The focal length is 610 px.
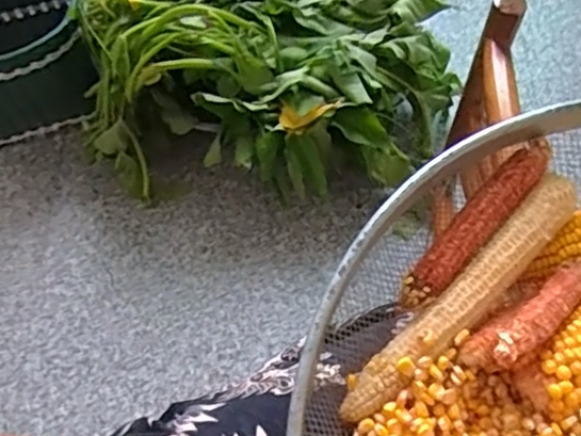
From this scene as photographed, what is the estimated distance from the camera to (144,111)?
3.001 feet

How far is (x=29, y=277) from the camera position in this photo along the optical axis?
0.896 m

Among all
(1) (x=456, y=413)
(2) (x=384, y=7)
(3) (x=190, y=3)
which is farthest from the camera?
(2) (x=384, y=7)

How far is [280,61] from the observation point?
0.859 metres

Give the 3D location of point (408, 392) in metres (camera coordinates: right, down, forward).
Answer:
(0.079, 0.117, 0.397)

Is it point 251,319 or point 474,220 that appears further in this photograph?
point 251,319

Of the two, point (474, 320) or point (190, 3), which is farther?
point (190, 3)

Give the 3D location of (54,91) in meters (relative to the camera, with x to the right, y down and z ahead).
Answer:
(-0.342, -0.182, 0.933)

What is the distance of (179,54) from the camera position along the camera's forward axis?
83.3 centimetres

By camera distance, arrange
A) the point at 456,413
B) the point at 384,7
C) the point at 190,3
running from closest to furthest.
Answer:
the point at 456,413
the point at 190,3
the point at 384,7

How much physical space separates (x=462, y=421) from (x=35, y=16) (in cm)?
101.4

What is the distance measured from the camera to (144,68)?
818 millimetres

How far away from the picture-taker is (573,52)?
105.1cm

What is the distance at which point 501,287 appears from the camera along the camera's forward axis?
0.422m

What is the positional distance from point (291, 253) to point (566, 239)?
1.630 feet

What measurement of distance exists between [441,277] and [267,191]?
0.554 meters

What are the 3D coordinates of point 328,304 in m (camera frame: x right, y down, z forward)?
(0.025, 0.055, 0.384)

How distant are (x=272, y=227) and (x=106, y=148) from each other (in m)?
0.262

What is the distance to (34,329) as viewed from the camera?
859 millimetres

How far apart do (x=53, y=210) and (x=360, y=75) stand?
1.635ft

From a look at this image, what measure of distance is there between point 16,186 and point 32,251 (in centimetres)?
12.2

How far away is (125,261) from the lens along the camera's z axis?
35.50 inches

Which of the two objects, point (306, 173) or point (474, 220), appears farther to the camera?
point (306, 173)
